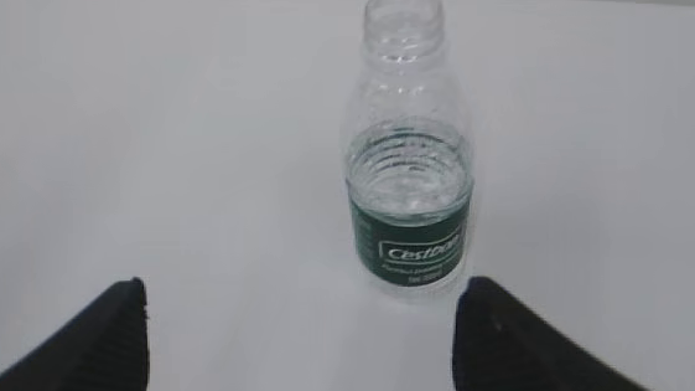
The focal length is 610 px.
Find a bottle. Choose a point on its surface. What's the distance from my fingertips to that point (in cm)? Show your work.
Where the fingertips would meet: at (295, 300), depth ≈ 12.1 cm
Bottle: at (411, 175), depth ≈ 26.3 cm
Forward = object depth - fingertip depth = 26.3 - 12.1 = 14.2 cm
Right of the fingertips ≈ 4.9 cm
Down from the fingertips ≈ -2.4 cm
Distance = √(forward² + right² + down²) = √(14.2² + 4.9² + (-2.4)²) = 15.2 cm
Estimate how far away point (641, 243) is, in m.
0.339
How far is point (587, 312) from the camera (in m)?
0.318
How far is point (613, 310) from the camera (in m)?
0.316
